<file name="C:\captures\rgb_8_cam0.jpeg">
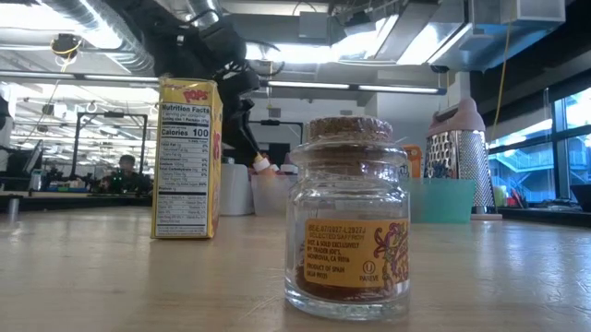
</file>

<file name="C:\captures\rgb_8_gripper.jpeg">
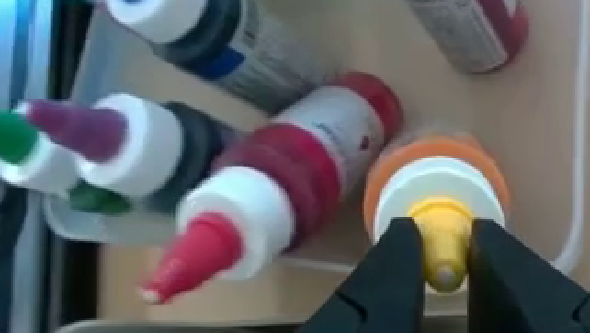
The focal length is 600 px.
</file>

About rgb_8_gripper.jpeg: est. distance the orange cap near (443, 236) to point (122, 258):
220 mm
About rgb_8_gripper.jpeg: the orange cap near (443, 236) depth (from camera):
102 mm
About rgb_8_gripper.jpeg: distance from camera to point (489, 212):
110 mm
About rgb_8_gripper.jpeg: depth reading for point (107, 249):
299 mm
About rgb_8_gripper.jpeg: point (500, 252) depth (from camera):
86 mm
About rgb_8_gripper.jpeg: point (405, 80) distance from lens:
237 mm
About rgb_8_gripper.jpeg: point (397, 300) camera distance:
72 mm
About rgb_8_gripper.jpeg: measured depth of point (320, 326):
67 mm
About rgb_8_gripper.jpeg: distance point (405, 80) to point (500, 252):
159 mm
